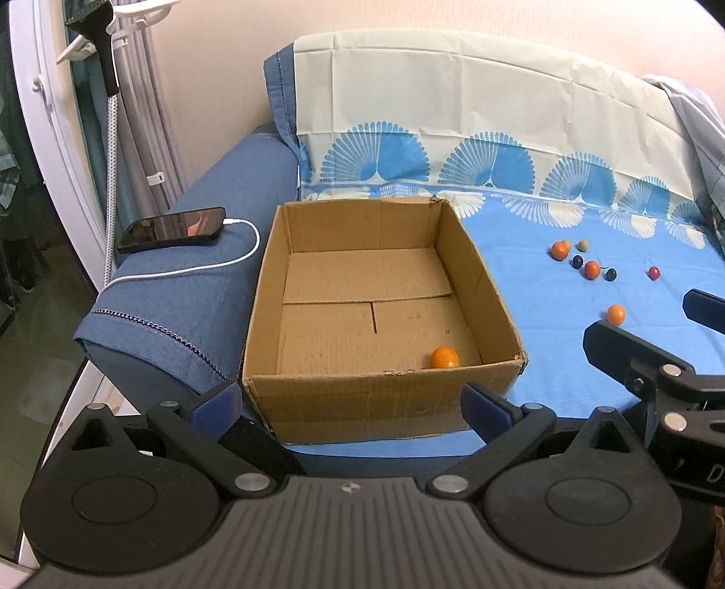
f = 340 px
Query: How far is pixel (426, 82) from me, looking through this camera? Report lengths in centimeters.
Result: 67.2 centimeters
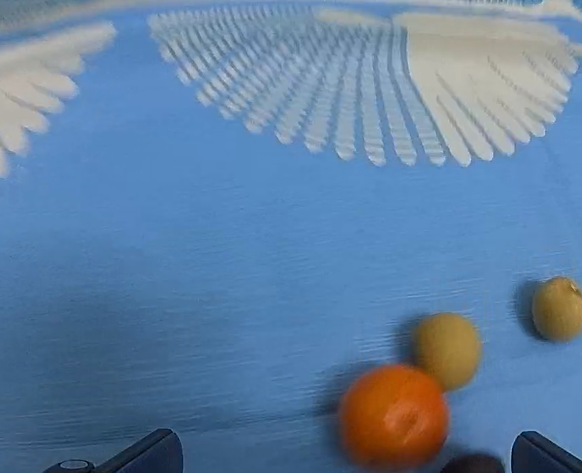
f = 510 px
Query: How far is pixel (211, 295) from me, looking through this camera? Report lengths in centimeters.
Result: 20.1 centimeters
